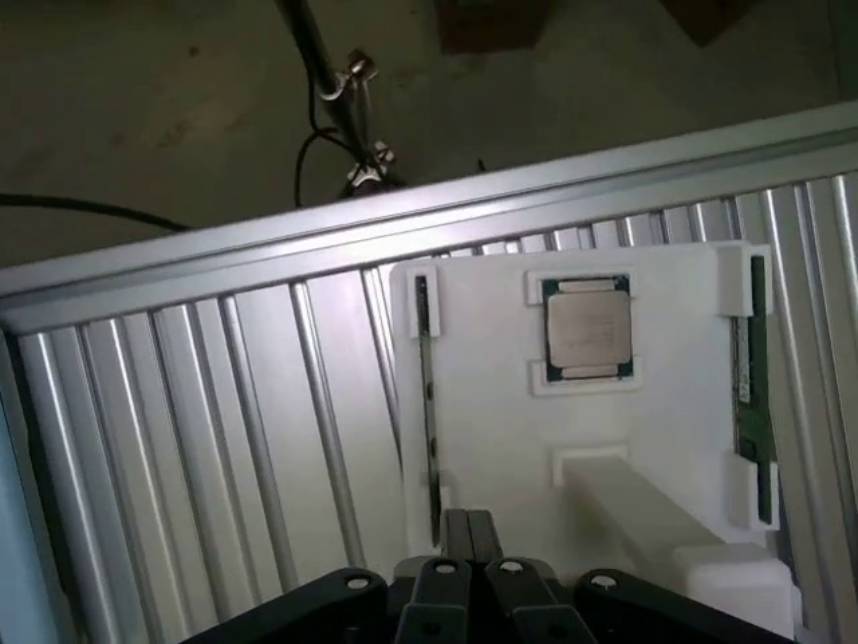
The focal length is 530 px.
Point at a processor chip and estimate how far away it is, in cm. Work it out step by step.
Location: (587, 311)
Opposite edges: (585, 279), (590, 377)
Span in the image = sqrt((590 - 585)^2 + (377 - 279)^2) = 98 px
Actual span: about 5.0 cm
Depth = focal length * actual span / span in the image = 530 * 5.0 / 98 = 27.0 cm
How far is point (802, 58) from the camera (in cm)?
112.9
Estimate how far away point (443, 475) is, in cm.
28.3
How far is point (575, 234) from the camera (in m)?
0.288
